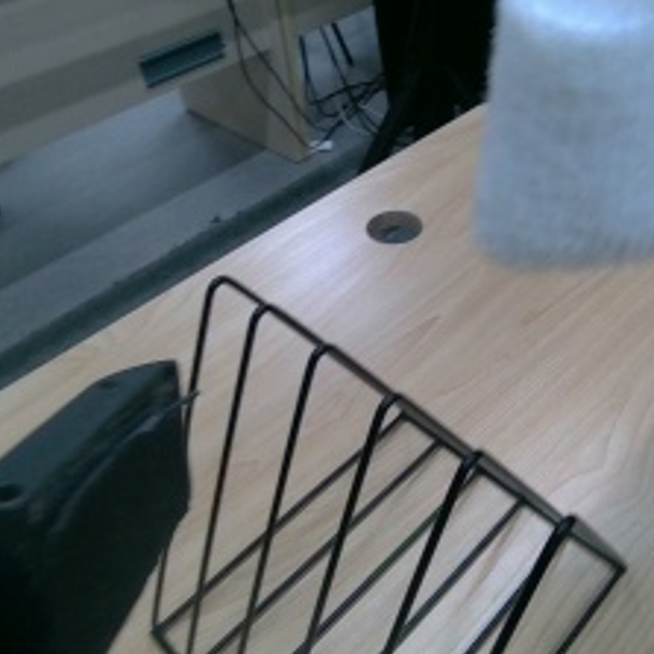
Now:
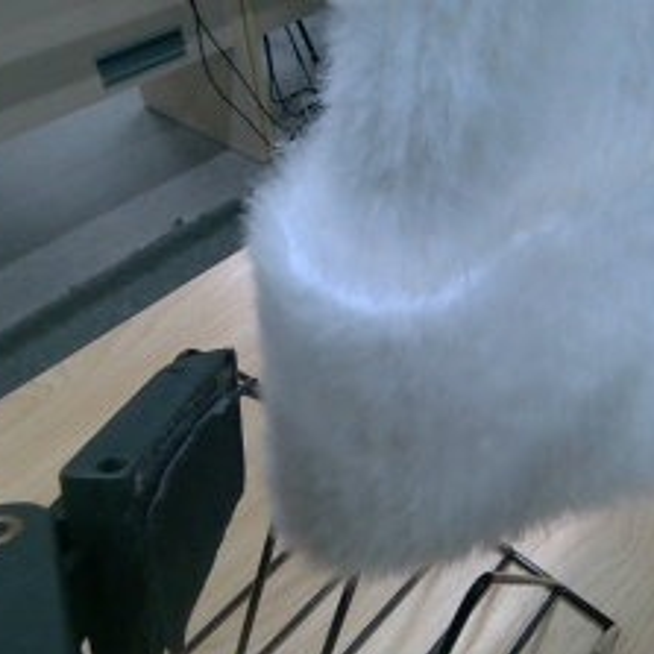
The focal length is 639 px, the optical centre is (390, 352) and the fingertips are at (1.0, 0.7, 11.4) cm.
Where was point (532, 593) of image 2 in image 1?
[539, 532]
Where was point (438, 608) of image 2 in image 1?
[444, 554]
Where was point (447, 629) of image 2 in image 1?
[448, 576]
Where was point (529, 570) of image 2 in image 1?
[542, 514]
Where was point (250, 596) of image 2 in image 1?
[262, 546]
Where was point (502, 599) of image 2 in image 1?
[511, 542]
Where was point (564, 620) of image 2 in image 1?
[572, 559]
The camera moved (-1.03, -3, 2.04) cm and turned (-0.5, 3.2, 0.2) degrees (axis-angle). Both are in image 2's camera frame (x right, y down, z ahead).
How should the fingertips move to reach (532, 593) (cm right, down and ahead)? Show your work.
Match in image 1: (539, 532)
Lens distortion: small
With the camera's turn undone = (539, 532) rotated by (0.5, -3.2, -0.2) degrees = (502, 524)
Disparity in y = 524 − 593 = -69 px
Pixels from centre = 524 − 352 = 172 px
Depth = (focal length × move down − pixels from centre × move ahead) ÷ disparity = (639 × (-3) − 172 × 2.04) ÷ (-69) = (-1917 − 350.88) ÷ (-69) = -2267.88 ÷ (-69) = 32.9 cm
Right of the camera = (x − centre x) × depth ÷ focal length = (532 − 390) × 32.9 ÷ 639 = 7.3 cm
Down from the camera = (y − centre y) × depth ÷ focal length = (593 − 352) × 32.9 ÷ 639 = 12.4 cm
Offset = (right, down, depth) − fingertips = (7.3, 12.4, 32.9) − (1.0, 0.7, 11.4) = (6.3, 11.7, 21.5) cm
Between the fingers? no
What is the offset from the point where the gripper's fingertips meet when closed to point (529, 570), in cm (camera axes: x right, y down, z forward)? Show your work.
Match in image 1: (542, 514)
Lens distortion: small
With the camera's turn undone = (542, 514) rotated by (0.5, -3.2, -0.2) degrees = (505, 506)
Disparity in y = 506 − 570 = -64 px
Pixels from centre = 506 − 352 = 154 px
Depth = (focal length × move down − pixels from centre × move ahead) ÷ disparity = (639 × (-3) − 154 × 2.04) ÷ (-64) = (-1917 − 314.16) ÷ (-64) = -2231.16 ÷ (-64) = 34.9 cm
Right of the camera = (x − centre x) × depth ÷ focal length = (529 − 390) × 34.9 ÷ 639 = 7.6 cm
Down from the camera = (y − centre y) × depth ÷ focal length = (570 − 352) × 34.9 ÷ 639 = 11.9 cm
Offset = (right, down, depth) − fingertips = (7.6, 11.9, 34.9) − (1.0, 0.7, 11.4) = (6.6, 11.2, 23.5) cm
Between the fingers? no
